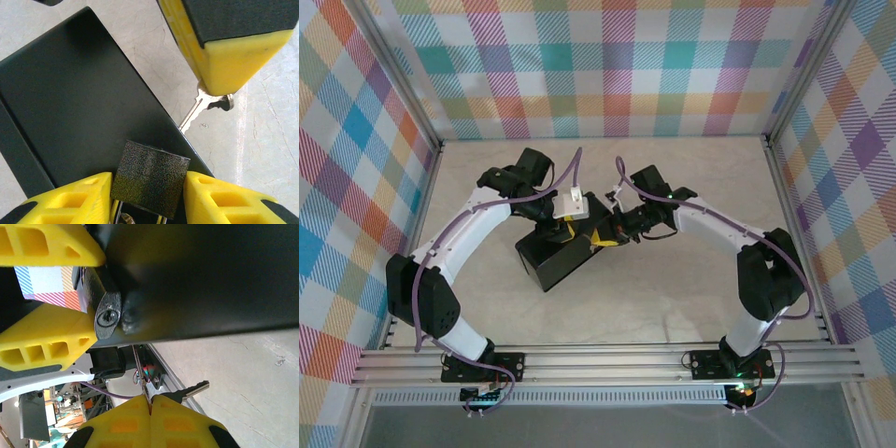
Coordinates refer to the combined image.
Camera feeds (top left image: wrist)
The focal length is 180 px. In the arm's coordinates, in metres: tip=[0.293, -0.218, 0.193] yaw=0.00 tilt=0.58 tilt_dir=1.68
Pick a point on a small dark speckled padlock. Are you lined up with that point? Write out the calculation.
Small dark speckled padlock: pixel (150, 176)
Spot straight below the gripper: (148, 181)
Error right in the image ≈ 0.002 m
Error up in the image ≈ 0.005 m
Image right, in the arm's axes = (cos(yaw), sin(yaw)) = (cos(0.00), sin(0.00)) = (1.000, 0.000)
Image up, in the arm's axes = (-sin(yaw), cos(yaw)) = (0.000, 1.000)
Move = error right * image right + error up * image up = 0.002 * (1.000, 0.000) + 0.005 * (0.000, 1.000) = (0.002, 0.005) m
Goal = tip + move = (0.293, -0.218) + (0.002, 0.005) = (0.295, -0.213) m
Length of the move = sqrt(0.002^2 + 0.005^2) = 0.005 m
Lined up (within 0.02 m)? 0.005 < 0.02, so yes
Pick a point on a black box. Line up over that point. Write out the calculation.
Black box: pixel (70, 102)
Spot straight below the gripper: (148, 181)
Error right in the image ≈ -0.042 m
Error up in the image ≈ 0.041 m
Image right, in the arm's axes = (cos(yaw), sin(yaw)) = (cos(0.00), sin(0.00)) = (1.000, 0.000)
Image up, in the arm's axes = (-sin(yaw), cos(yaw)) = (0.000, 1.000)
Move = error right * image right + error up * image up = -0.042 * (1.000, 0.000) + 0.041 * (0.000, 1.000) = (-0.042, 0.041) m
Goal = tip + move = (0.293, -0.218) + (-0.042, 0.041) = (0.251, -0.177) m
Length of the move = sqrt((-0.042)^2 + 0.041^2) = 0.059 m
Lined up to begin with (within 0.02 m)? 0.059 >= 0.02, so no
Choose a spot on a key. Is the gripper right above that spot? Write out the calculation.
Key: pixel (196, 109)
Spot straight below the gripper: (148, 181)
Error right in the image ≈ 0.027 m
Error up in the image ≈ 0.038 m
Image right, in the arm's axes = (cos(yaw), sin(yaw)) = (cos(0.00), sin(0.00)) = (1.000, 0.000)
Image up, in the arm's axes = (-sin(yaw), cos(yaw)) = (0.000, 1.000)
Move = error right * image right + error up * image up = 0.027 * (1.000, 0.000) + 0.038 * (0.000, 1.000) = (0.027, 0.038) m
Goal = tip + move = (0.293, -0.218) + (0.027, 0.038) = (0.320, -0.180) m
Length of the move = sqrt(0.027^2 + 0.038^2) = 0.047 m
Lined up (within 0.02 m)? 0.047 >= 0.02, so no
